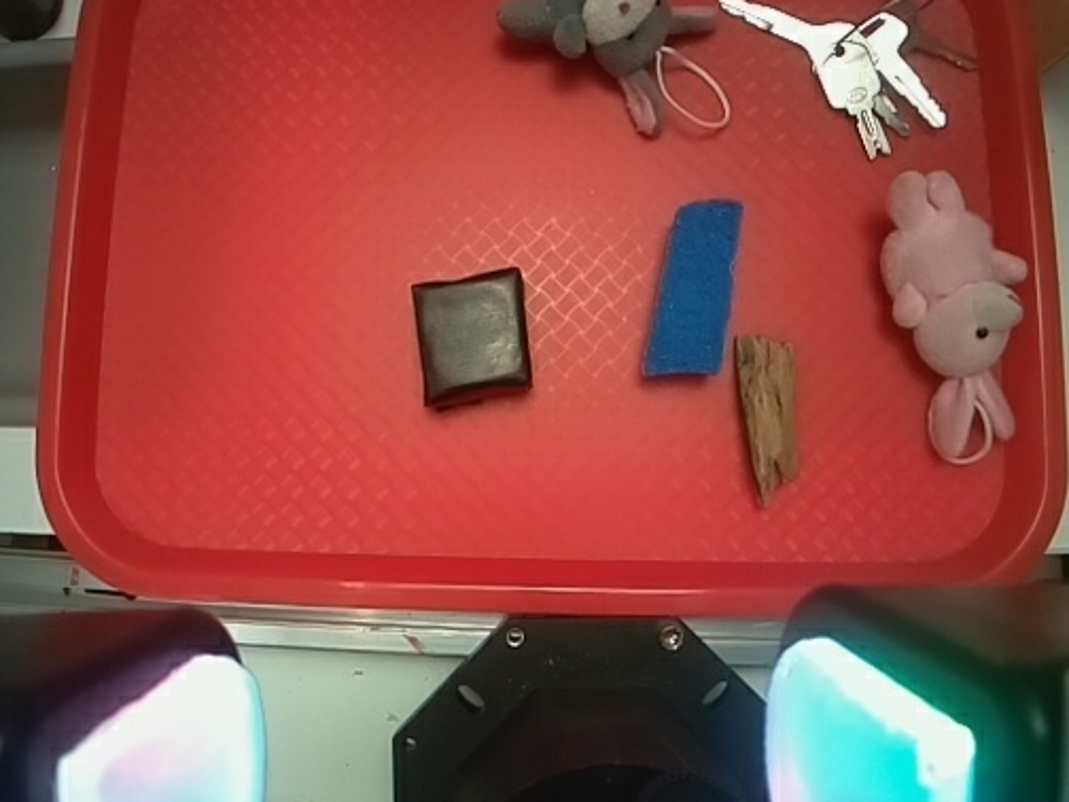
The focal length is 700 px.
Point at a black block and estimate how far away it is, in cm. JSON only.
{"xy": [471, 321], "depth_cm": 26.2}
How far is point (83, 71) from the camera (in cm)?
28.5
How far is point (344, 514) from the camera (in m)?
0.270
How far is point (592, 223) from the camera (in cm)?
27.9
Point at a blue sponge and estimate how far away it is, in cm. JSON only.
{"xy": [688, 336], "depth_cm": 26.5}
